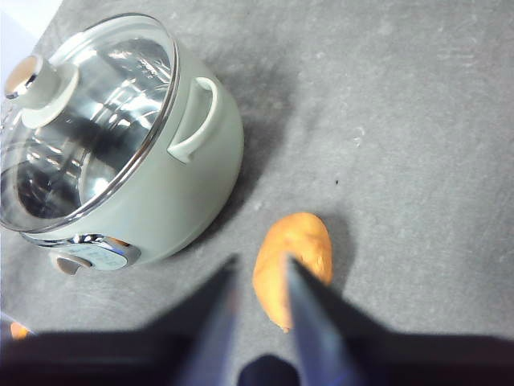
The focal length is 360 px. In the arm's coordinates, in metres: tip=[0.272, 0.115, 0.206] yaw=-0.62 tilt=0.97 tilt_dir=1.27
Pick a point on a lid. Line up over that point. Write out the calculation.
Lid: at (77, 150)
Going straight down, the gripper lands at: (361, 339)
Error right in the image ≈ -0.303 m
Error up in the image ≈ 0.221 m
Image right, in the arm's axes = (cos(yaw), sin(yaw)) = (cos(-0.62), sin(-0.62)) = (0.814, -0.581)
Image up, in the arm's axes = (-sin(yaw), cos(yaw)) = (0.581, 0.814)
Move = error right × image right + error up × image up = -0.303 × (0.814, -0.581) + 0.221 × (0.581, 0.814) = (-0.118, 0.356) m
Target = tip + move = (0.272, 0.115) + (-0.118, 0.356) = (0.154, 0.471) m
Distance to move = √((-0.118)² + 0.356²) = 0.375 m
Lined up already (within 0.02 m)? 0.375 ≥ 0.02, so no
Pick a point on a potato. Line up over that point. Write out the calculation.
Potato: at (299, 235)
Going straight down, the gripper lands at: (361, 339)
Error right in the image ≈ -0.030 m
Error up in the image ≈ 0.072 m
Image right, in the arm's axes = (cos(yaw), sin(yaw)) = (cos(-0.62), sin(-0.62)) = (0.814, -0.581)
Image up, in the arm's axes = (-sin(yaw), cos(yaw)) = (0.581, 0.814)
Move = error right × image right + error up × image up = -0.030 × (0.814, -0.581) + 0.072 × (0.581, 0.814) = (0.017, 0.076) m
Target = tip + move = (0.272, 0.115) + (0.017, 0.076) = (0.289, 0.191) m
Distance to move = √(0.017² + 0.076²) = 0.078 m
Lined up already (within 0.02 m)? 0.078 ≥ 0.02, so no
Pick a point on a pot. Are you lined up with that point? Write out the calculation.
Pot: at (122, 130)
Going straight down, the gripper lands at: (361, 339)
Error right in the image ≈ -0.239 m
Error up in the image ≈ 0.235 m
Image right, in the arm's axes = (cos(yaw), sin(yaw)) = (cos(-0.62), sin(-0.62)) = (0.814, -0.581)
Image up, in the arm's axes = (-sin(yaw), cos(yaw)) = (0.581, 0.814)
Move = error right × image right + error up × image up = -0.239 × (0.814, -0.581) + 0.235 × (0.581, 0.814) = (-0.058, 0.330) m
Target = tip + move = (0.272, 0.115) + (-0.058, 0.330) = (0.214, 0.445) m
Distance to move = √((-0.058)² + 0.330²) = 0.335 m
Lined up (within 0.02 m)? 0.335 ≥ 0.02, so no
